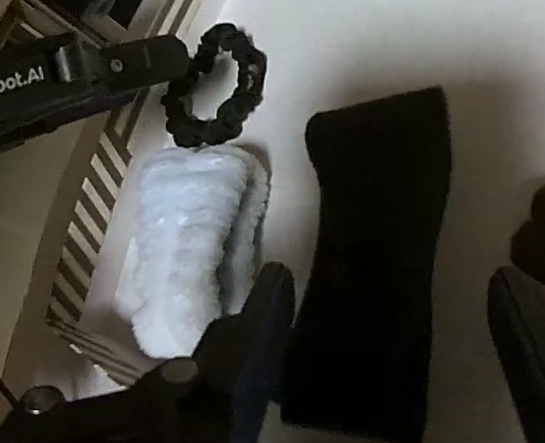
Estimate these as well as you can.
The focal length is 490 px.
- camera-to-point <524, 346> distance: 82 millimetres.
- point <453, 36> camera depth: 171 millimetres.
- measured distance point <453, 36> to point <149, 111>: 158 millimetres.
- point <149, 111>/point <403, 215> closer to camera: Point <403, 215>.
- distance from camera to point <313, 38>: 216 millimetres.
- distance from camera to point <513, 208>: 141 millimetres.
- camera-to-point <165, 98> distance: 251 millimetres.
